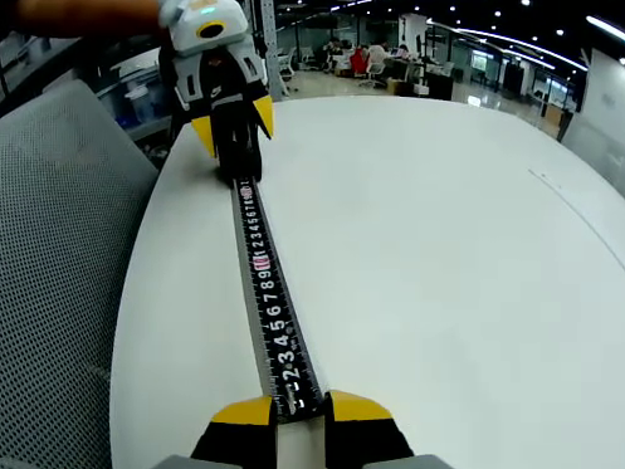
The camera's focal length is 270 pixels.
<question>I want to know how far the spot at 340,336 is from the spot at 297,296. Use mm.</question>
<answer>40 mm</answer>
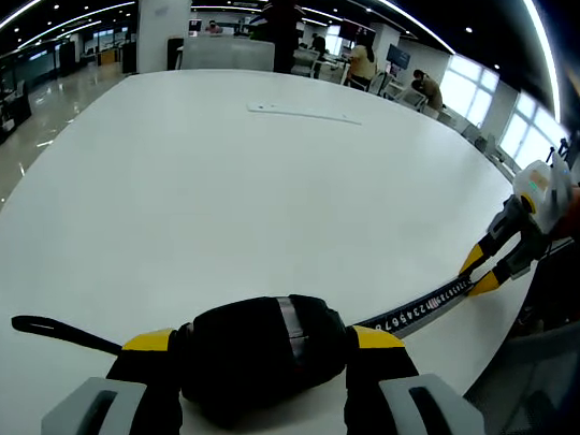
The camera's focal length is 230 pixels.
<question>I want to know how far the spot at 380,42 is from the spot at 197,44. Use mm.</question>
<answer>5136 mm</answer>
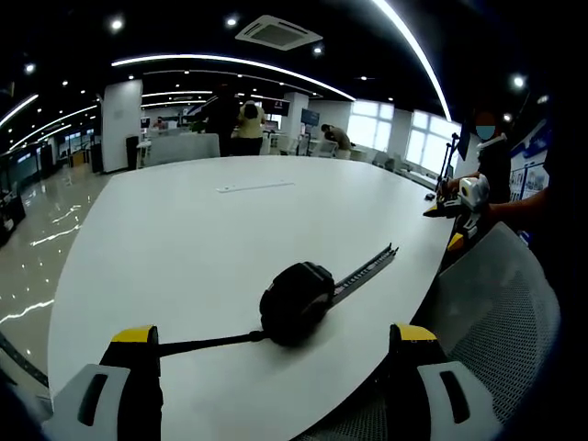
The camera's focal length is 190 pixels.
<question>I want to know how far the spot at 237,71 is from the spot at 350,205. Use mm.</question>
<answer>6122 mm</answer>
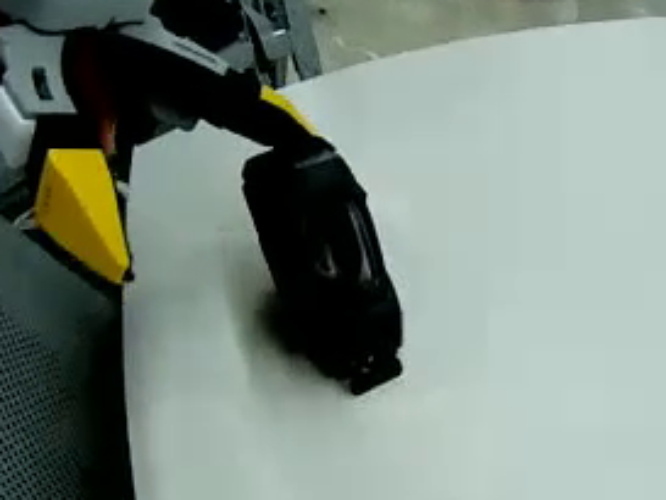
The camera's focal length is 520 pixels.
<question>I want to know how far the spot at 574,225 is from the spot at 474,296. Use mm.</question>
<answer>83 mm</answer>
